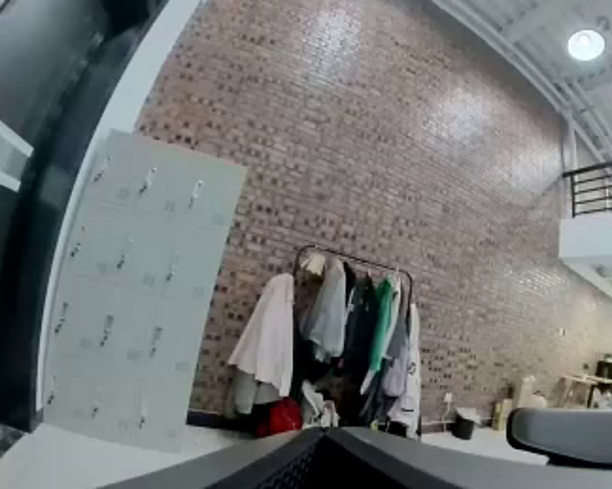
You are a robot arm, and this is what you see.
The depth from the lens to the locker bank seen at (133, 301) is 1.48 m.
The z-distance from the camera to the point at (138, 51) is 1.62 m.
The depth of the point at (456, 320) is 2.68 m.
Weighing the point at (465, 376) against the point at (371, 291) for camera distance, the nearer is the point at (371, 291).
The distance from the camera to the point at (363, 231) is 2.46 m.
